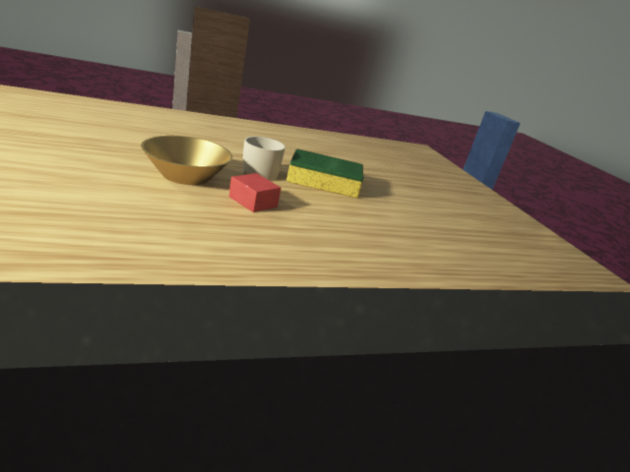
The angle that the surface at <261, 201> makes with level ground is 90°.
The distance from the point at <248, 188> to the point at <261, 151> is 3.7 inches.
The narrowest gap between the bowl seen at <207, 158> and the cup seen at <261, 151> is 0.9 inches.
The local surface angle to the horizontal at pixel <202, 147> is 54°.
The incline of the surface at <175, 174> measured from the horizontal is 52°.
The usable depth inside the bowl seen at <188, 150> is 1.3 inches.
